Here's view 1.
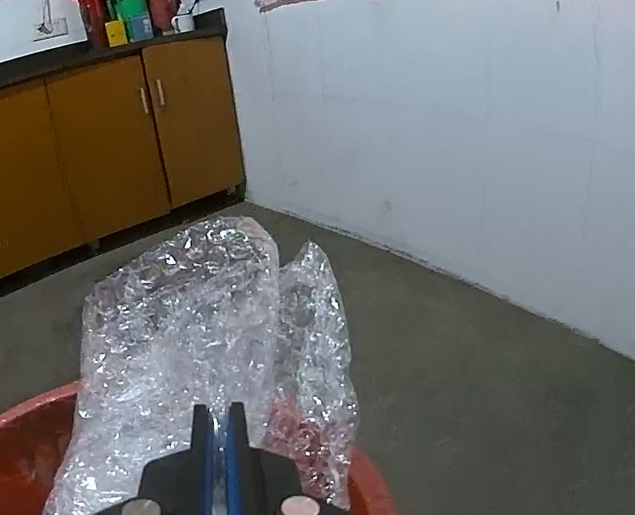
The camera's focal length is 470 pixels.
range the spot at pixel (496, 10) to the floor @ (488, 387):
86.3 cm
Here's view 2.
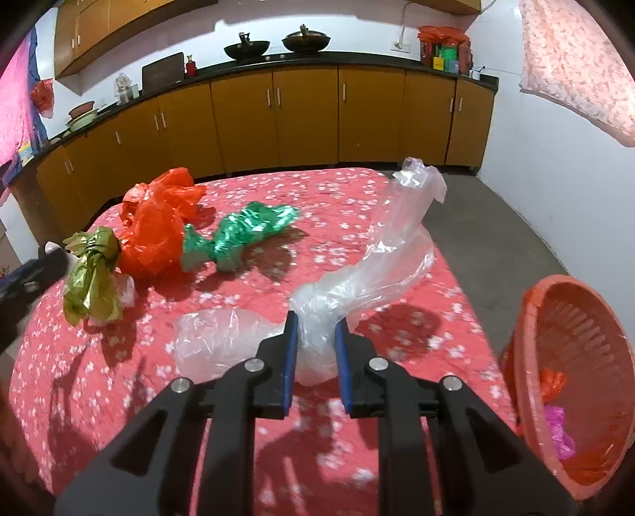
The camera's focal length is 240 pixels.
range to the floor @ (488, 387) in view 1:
96.2 cm
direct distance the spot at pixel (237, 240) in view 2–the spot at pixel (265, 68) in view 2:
137.5 cm
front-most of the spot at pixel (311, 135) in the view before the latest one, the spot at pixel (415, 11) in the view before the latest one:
the spot at pixel (415, 11) in the view before the latest one
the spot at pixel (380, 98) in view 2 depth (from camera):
121.1 cm
